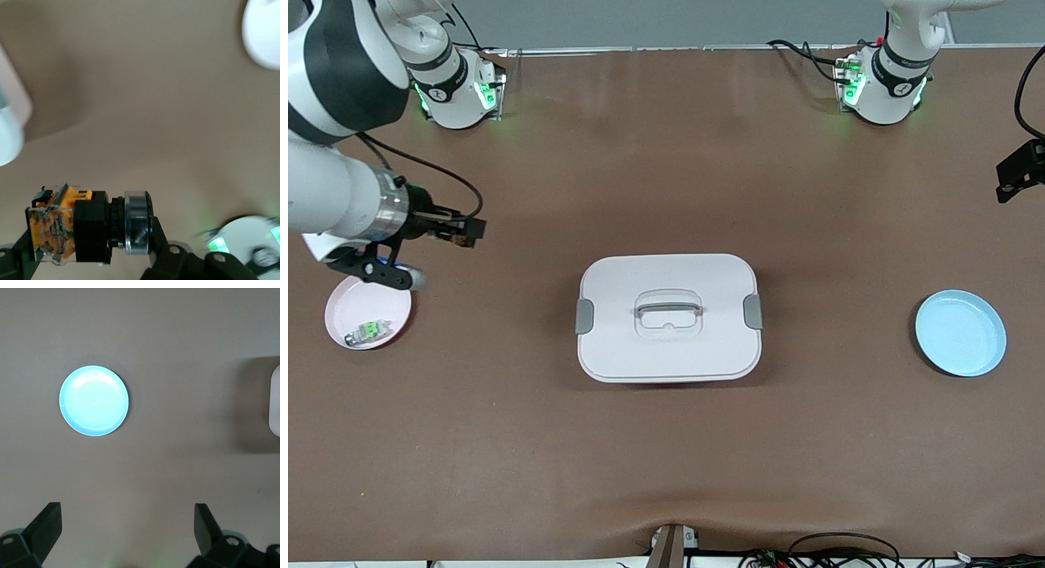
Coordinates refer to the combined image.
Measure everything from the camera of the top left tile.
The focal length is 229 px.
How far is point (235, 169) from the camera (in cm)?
54.8
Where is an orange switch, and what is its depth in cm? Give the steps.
Pixel: (80, 223)
Endpoints: (28, 225), (152, 221)
Apparent size = √((152 − 28)² + (225 − 221)²) = 124 px
Real size ≈ 6.8 cm
Distance = focal length × real size / apparent size = 229 × 6.8 / 124 = 12.6 cm
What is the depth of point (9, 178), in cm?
58.3
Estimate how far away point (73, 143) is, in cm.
52.9
